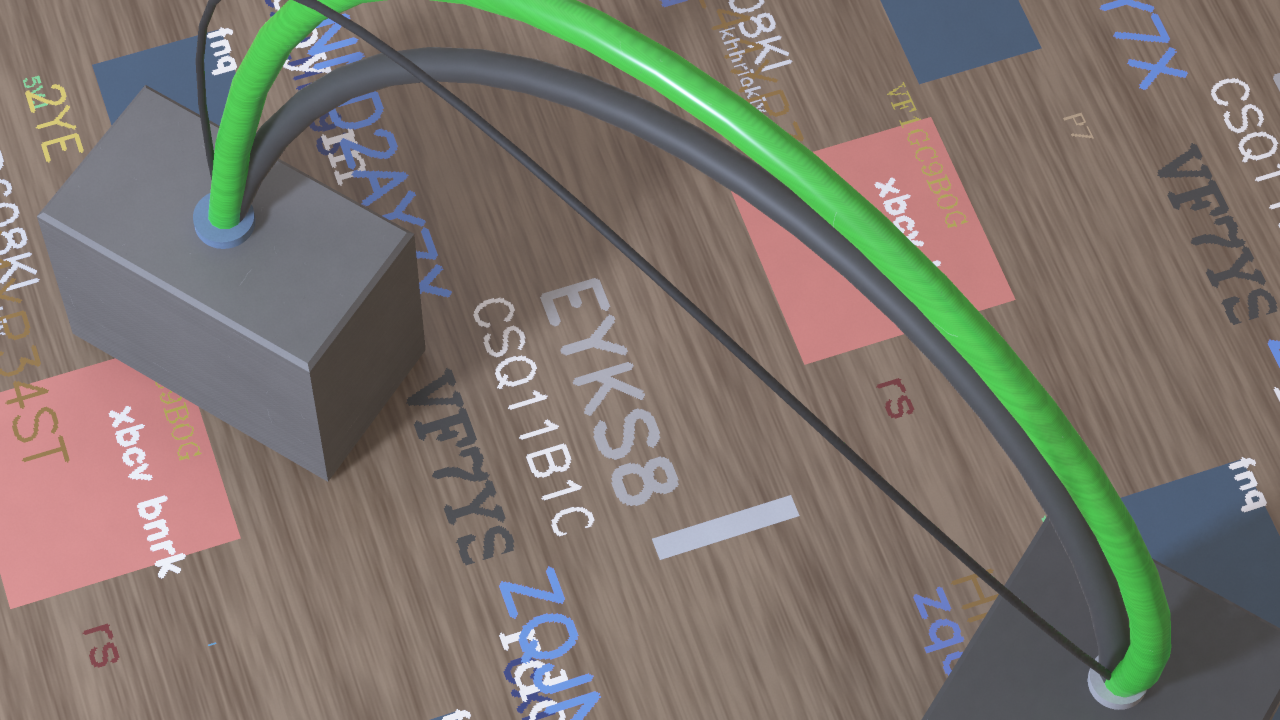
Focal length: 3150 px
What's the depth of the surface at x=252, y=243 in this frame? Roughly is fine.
1.2 meters.

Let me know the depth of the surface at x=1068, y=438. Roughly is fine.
1.0 meters.

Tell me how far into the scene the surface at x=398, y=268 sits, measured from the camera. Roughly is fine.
1.2 meters.

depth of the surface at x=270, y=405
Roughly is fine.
1.2 meters.

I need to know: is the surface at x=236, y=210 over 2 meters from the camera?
No.

